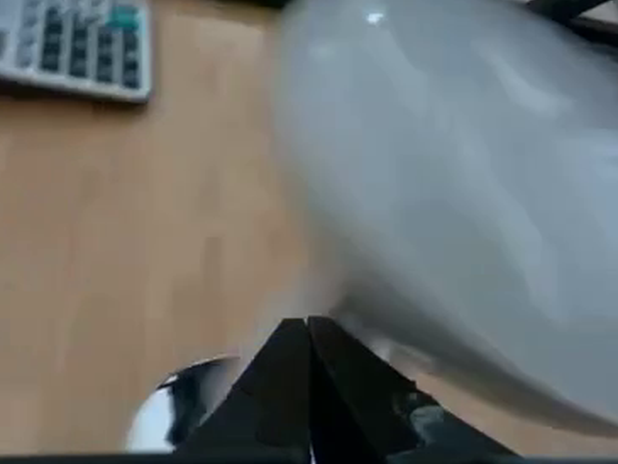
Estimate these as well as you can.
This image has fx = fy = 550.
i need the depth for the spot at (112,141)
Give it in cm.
33.7 centimetres
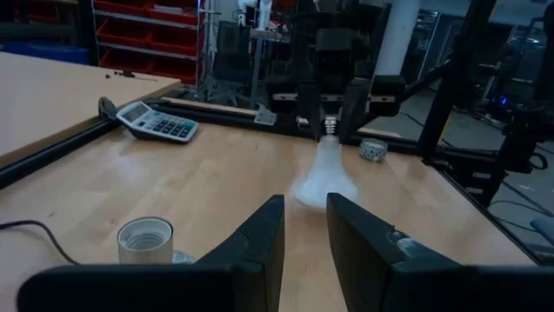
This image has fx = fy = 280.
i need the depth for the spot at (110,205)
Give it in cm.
36.2 centimetres
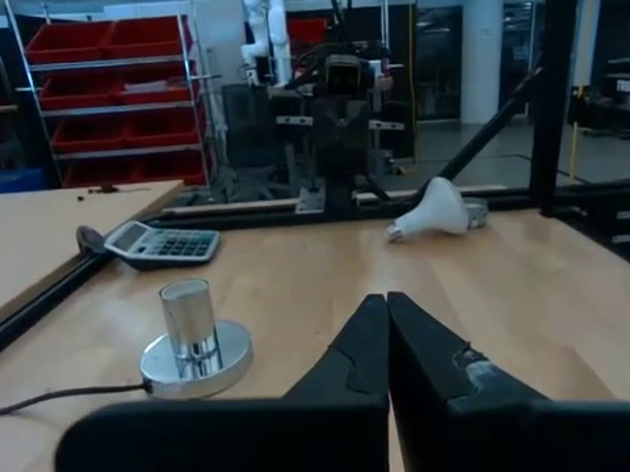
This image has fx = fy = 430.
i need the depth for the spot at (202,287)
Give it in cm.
37.3 centimetres
